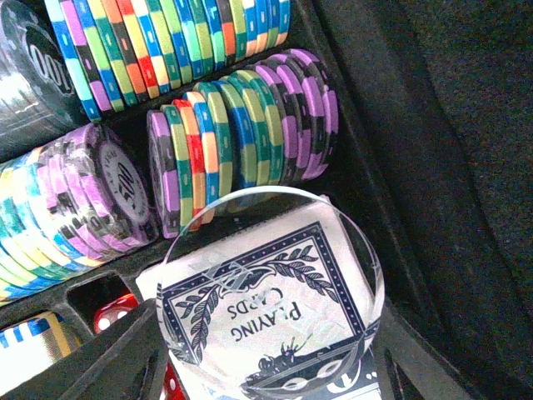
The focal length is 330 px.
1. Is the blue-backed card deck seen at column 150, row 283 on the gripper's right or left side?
Left.
